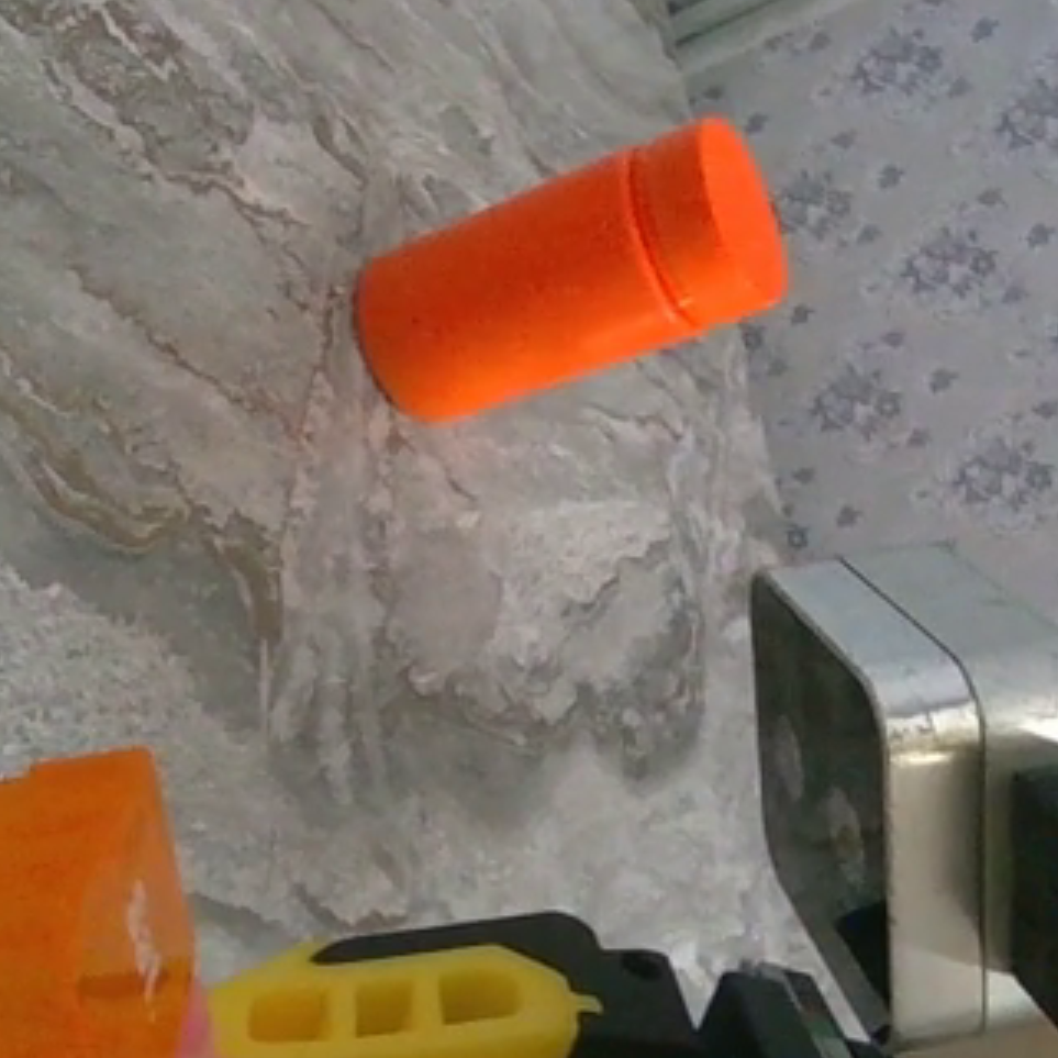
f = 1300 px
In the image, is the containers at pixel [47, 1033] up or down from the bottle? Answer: down
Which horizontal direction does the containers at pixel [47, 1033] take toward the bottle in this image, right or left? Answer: right
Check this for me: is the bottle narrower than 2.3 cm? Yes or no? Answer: no
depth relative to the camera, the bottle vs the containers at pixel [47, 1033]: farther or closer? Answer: farther
